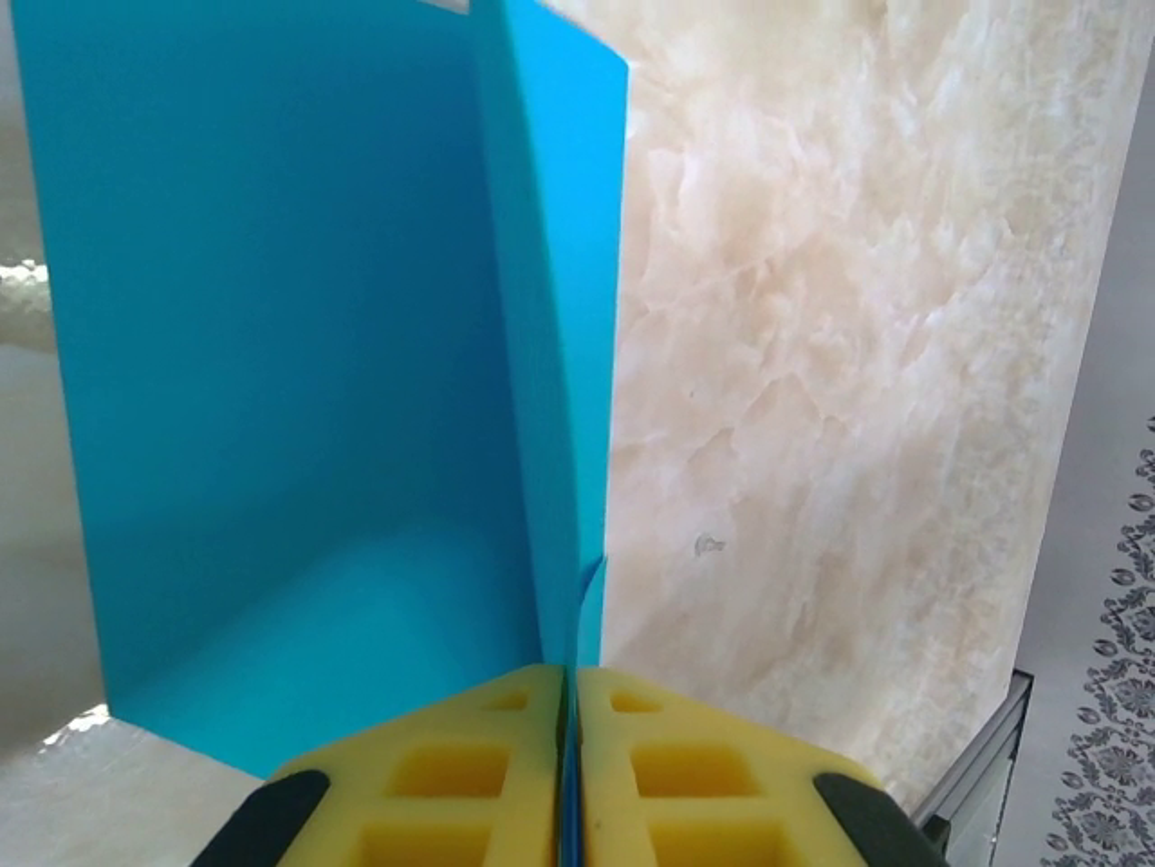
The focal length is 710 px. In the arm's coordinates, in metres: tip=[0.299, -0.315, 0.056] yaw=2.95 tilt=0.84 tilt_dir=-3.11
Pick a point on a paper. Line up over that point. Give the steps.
Paper: pixel (289, 362)
Going straight down, the gripper lands at: (404, 599)
Offset right in the image ≈ -0.015 m
Offset up in the image ≈ 0.042 m
Image right, in the arm's axes = (cos(yaw), sin(yaw)) = (cos(2.95), sin(2.95)) = (-0.982, 0.190)
Image up, in the arm's axes = (-sin(yaw), cos(yaw)) = (-0.190, -0.982)
Move = offset right · image right + offset up · image up = -0.015 · (-0.982, 0.190) + 0.042 · (-0.190, -0.982) = (0.007, -0.044) m
Goal = tip + move = (0.299, -0.315) + (0.007, -0.044) = (0.306, -0.359) m
Length of the move = √(0.007² + (-0.044)²) = 0.045 m
Already lined up (within 0.02 m)? 0.045 ≥ 0.02, so no
